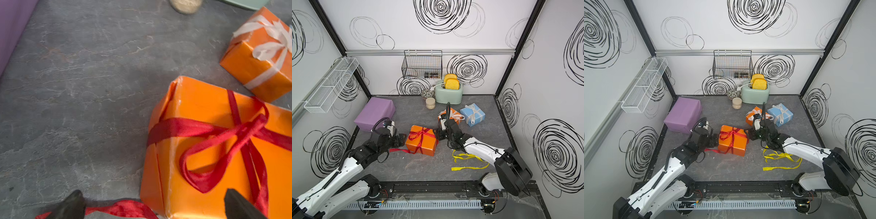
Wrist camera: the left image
Estimate the distance from the camera to the red ribbon located at (123, 208). Answer in centimetres. Roughly is fine.
23 centimetres
what is distance of point (76, 177) to the camera
Answer in centimetres. Roughly is fine.
23 centimetres
Is point (114, 149) or point (221, 128) the nearer one?
Point (221, 128)
Q: distance between the red ribbon located at (123, 208) and point (138, 79)? Answer in centimetres. Roughly is fine.
19 centimetres
ok so point (174, 111) and point (138, 79), which one is further away from the camera in this shot
Point (138, 79)
camera to point (258, 93) distance pls
Answer in centimetres. Roughly is fine.
35 centimetres
Estimate the camera's range to point (175, 171). Answer in centimetres. Roughly is fine.
16 centimetres
